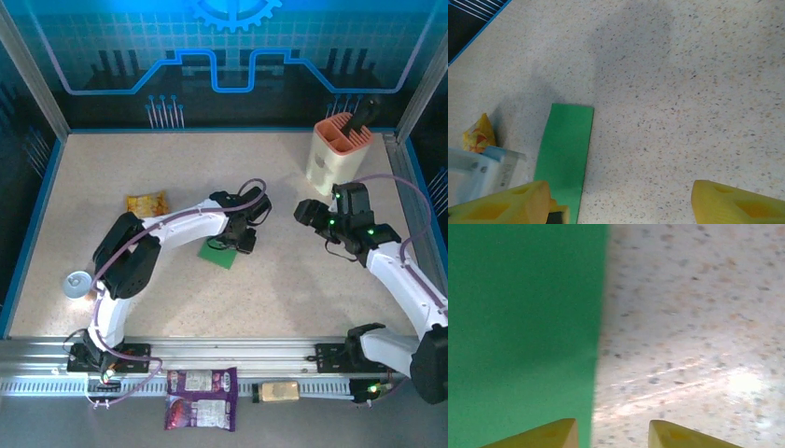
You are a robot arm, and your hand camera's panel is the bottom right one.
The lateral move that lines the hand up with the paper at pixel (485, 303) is 0.054 meters to the left.
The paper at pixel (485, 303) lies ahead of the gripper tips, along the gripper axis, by 0.043 meters.
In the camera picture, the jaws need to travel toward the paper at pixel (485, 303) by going up.
